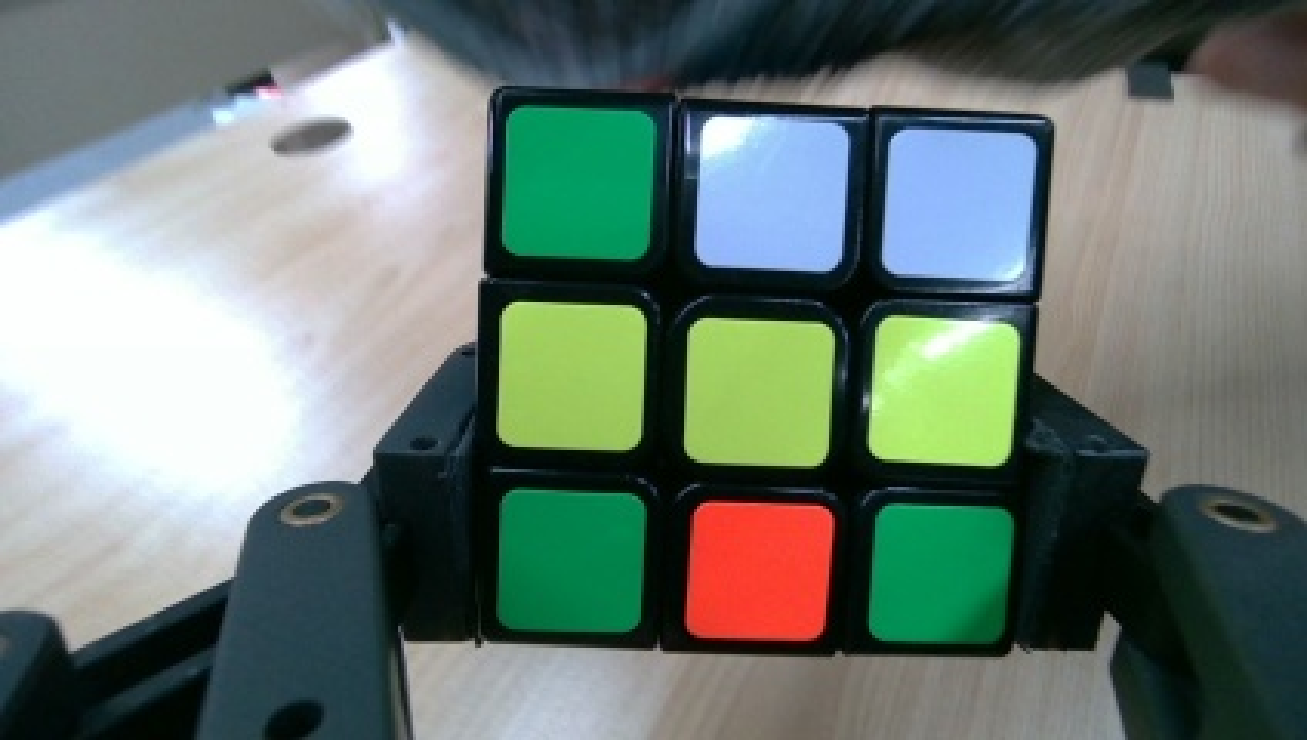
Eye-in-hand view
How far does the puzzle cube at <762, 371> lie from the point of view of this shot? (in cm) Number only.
7.6
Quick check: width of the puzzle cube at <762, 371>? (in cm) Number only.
6.2
